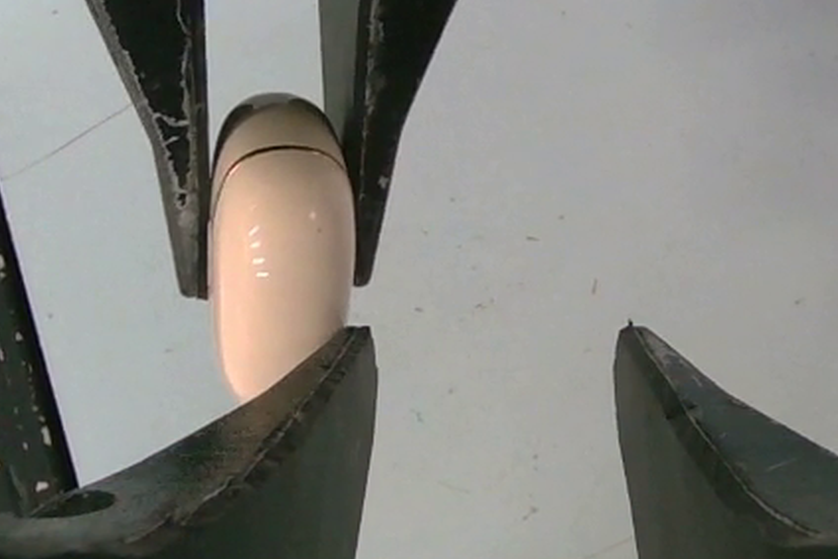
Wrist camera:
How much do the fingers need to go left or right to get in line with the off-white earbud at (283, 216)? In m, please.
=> Compared with the fingertips, the off-white earbud at (283, 216) sits off to the side by 0.032 m left.
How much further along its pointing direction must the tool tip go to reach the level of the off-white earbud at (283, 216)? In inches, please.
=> Along where the gripper points, the separation between its tips and the off-white earbud at (283, 216) is 0.2 in.
